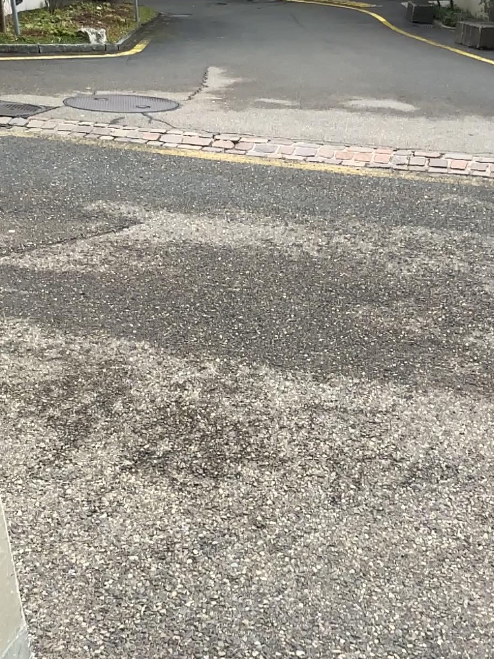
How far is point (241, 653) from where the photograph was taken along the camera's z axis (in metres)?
2.02

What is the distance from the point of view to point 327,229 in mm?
4743

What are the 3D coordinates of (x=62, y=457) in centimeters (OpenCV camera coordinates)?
(-59, 41, 273)

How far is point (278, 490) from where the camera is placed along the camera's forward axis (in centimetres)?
261

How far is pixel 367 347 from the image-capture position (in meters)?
3.49

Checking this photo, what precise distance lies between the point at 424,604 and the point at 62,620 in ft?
3.00

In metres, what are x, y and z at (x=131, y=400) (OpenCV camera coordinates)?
(-0.41, 0.25, 3.06)

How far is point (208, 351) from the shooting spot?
341 cm

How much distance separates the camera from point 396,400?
3117 millimetres

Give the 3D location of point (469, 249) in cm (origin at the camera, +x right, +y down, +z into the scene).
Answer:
(116, -41, 453)

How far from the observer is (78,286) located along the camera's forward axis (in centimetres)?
395

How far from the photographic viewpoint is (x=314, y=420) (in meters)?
2.97

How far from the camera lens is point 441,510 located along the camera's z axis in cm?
254

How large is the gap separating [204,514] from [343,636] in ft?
1.95
